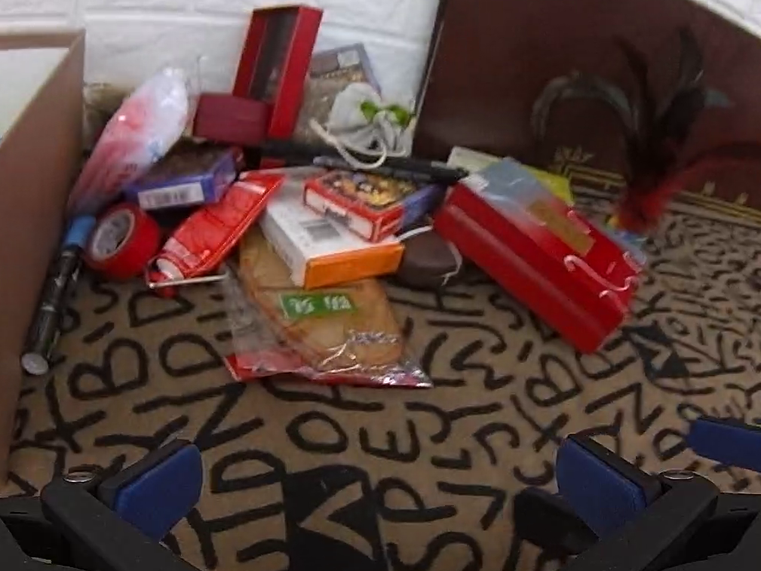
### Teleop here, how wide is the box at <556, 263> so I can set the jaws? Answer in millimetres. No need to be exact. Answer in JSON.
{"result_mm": 135}

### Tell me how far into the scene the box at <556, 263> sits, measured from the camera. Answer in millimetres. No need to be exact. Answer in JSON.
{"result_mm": 340}

